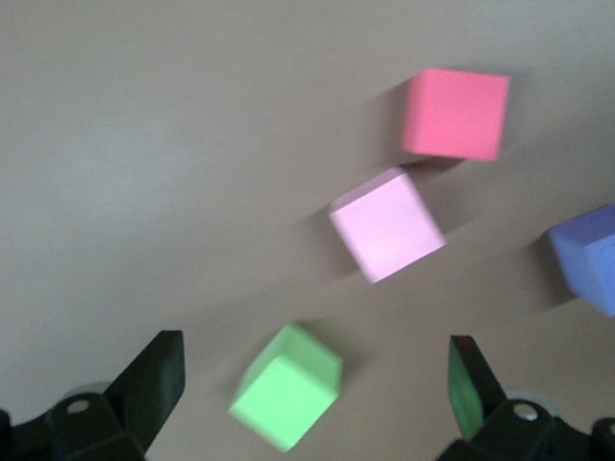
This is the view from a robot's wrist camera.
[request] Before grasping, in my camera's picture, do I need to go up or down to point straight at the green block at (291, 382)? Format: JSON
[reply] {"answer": "down"}
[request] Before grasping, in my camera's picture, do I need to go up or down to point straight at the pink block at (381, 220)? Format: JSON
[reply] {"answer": "up"}
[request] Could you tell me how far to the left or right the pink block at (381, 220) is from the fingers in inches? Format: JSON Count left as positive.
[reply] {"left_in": -1.4}
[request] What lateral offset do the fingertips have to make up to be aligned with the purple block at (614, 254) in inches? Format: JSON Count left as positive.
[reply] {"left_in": -8.1}
